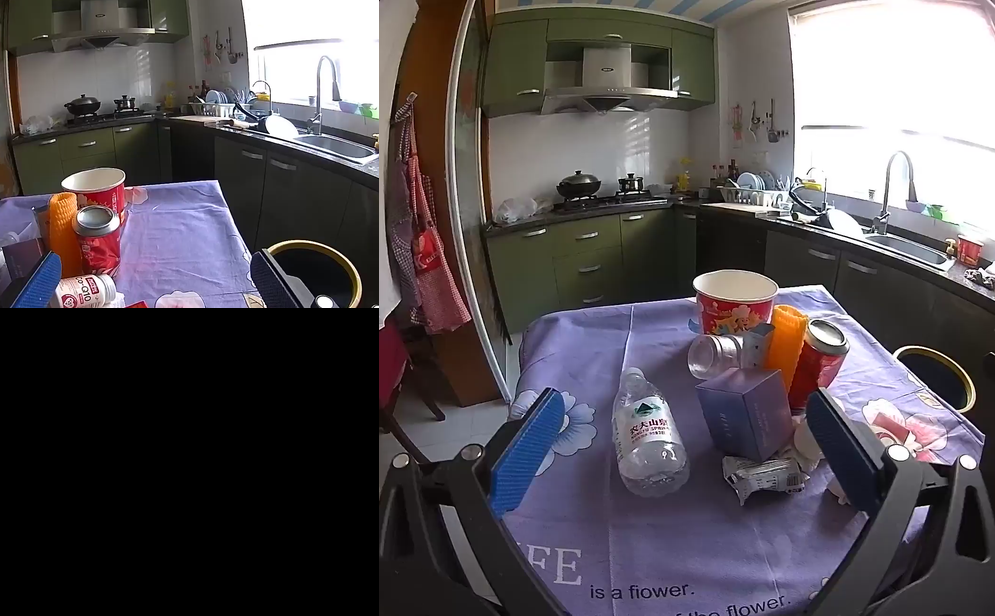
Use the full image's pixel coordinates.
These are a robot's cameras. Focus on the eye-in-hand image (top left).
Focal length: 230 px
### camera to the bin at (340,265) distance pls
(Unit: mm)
393 millimeters

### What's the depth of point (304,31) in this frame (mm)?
1270 millimeters

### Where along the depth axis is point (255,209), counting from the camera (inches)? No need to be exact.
41 inches

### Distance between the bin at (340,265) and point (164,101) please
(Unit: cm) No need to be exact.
232 centimeters

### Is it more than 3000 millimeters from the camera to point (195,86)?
No

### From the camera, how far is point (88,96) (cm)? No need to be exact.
216 centimeters

